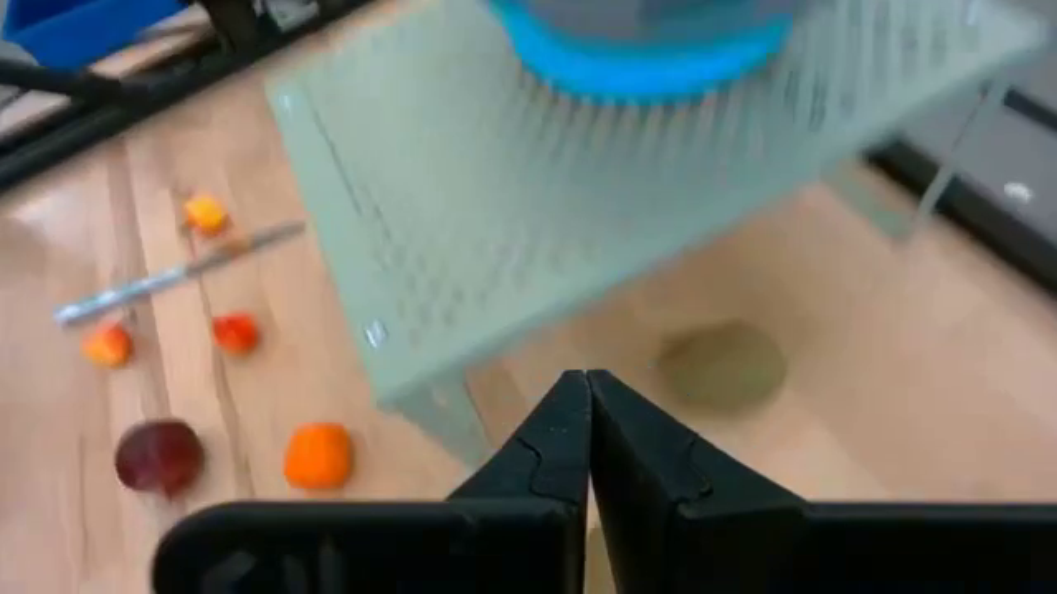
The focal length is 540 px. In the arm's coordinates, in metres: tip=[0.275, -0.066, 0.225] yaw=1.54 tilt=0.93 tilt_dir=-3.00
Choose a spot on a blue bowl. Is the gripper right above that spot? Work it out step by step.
Blue bowl: pixel (606, 71)
Going straight down, the gripper lands at: (642, 540)
Offset right in the picture ≈ 0.012 m, ignoring height (the point only appears left of the landing spot because of the viewpoint)
Offset up in the picture ≈ 0.161 m
Picture right, in the arm's axes = (cos(yaw), sin(yaw)) = (cos(1.54), sin(1.54)) = (0.031, 1.000)
Picture up, in the arm's axes = (-sin(yaw), cos(yaw)) = (-1.000, 0.031)
Move = offset right * picture right + offset up * picture up = 0.012 * (0.031, 1.000) + 0.161 * (-1.000, 0.031) = (-0.161, 0.017) m
Target = tip + move = (0.275, -0.066) + (-0.161, 0.017) = (0.114, -0.049) m
Distance to move = sqrt((-0.161)^2 + 0.017^2) = 0.162 m
Lined up (within 0.02 m)? 0.162 >= 0.02, so no
